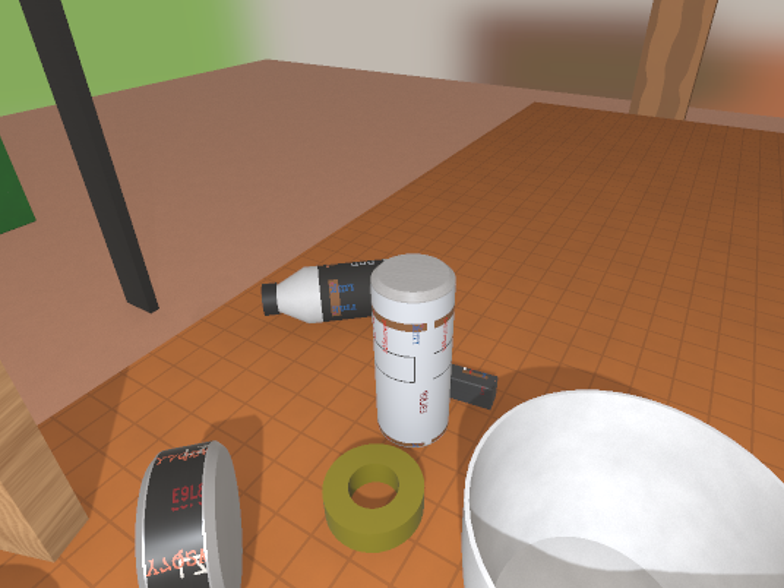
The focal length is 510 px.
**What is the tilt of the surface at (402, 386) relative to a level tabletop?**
90°

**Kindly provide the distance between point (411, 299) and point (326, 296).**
7.1 in

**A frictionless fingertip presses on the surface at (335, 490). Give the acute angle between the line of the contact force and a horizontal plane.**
90°

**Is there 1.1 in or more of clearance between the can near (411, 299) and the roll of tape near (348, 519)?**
no

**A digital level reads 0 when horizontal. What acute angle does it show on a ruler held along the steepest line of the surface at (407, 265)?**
0°

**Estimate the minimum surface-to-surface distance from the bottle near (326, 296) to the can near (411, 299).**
3.7 in

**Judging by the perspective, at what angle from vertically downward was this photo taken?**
56°

